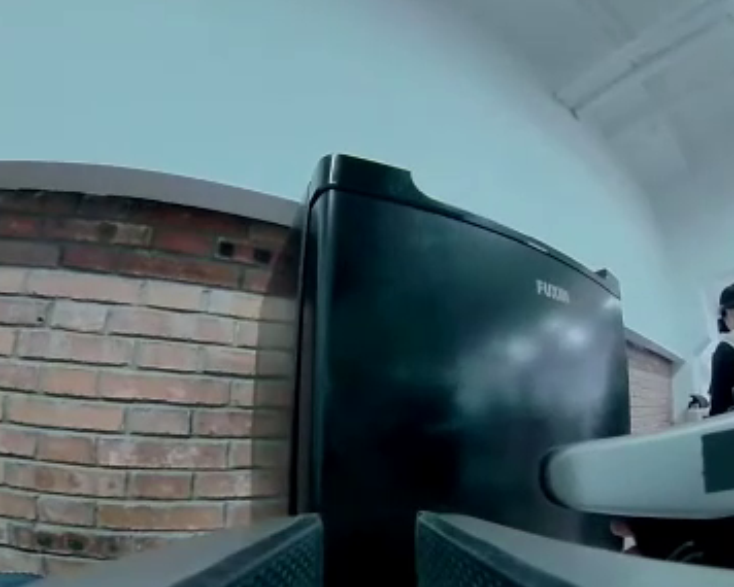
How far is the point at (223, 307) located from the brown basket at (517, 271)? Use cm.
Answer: This photo doesn't show any brown basket.
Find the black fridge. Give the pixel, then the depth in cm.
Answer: (464, 447), 18.1 centimeters
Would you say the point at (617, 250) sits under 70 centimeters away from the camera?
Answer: no
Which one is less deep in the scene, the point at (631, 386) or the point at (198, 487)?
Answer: the point at (198, 487)
